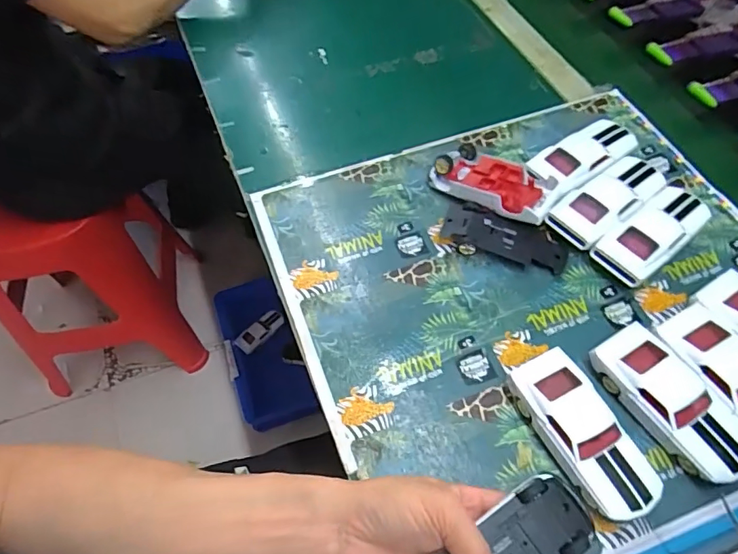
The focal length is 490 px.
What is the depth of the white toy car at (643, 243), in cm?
46.6
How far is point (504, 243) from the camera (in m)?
0.47
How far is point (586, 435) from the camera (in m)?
0.36
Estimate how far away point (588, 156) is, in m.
0.50
